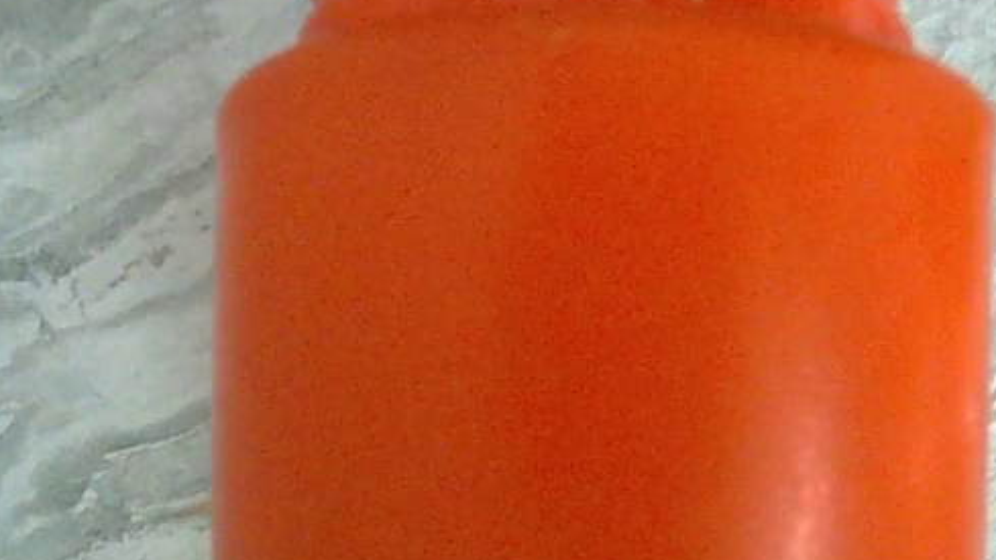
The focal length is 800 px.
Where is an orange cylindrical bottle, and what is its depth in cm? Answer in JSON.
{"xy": [603, 261], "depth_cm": 4.5}
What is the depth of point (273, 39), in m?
0.097
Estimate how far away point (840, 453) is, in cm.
4.7
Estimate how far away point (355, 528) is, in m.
0.048
